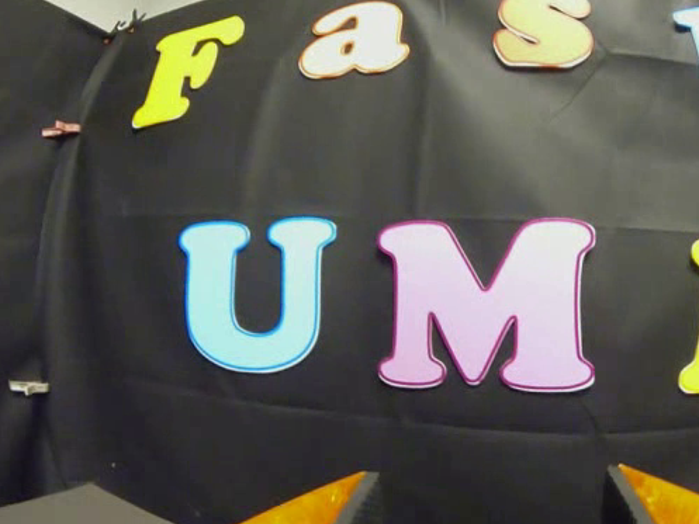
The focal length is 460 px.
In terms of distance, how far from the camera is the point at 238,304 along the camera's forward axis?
0.95 meters

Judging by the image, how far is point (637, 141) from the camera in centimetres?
69.1

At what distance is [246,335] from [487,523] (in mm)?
627

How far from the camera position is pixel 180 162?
108.5cm

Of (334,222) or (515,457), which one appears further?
(334,222)

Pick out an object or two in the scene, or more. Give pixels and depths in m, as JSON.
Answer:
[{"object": "black cloth wall", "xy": [483, 440], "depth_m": 0.720}]

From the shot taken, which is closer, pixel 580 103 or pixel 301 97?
pixel 580 103

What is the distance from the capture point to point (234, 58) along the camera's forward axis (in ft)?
3.59

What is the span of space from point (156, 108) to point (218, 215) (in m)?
0.49

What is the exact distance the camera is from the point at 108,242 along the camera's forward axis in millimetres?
1147

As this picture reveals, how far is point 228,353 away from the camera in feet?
3.09

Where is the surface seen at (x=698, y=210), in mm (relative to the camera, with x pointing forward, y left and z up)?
(633, -595, 118)

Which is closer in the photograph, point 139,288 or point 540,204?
point 540,204

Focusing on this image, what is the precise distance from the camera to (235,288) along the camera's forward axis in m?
0.96

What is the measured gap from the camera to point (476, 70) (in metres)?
0.83

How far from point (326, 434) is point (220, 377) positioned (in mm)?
275

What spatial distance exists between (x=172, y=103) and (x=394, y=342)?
0.95m

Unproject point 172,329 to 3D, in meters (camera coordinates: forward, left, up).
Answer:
(1.013, 0.422, -0.166)
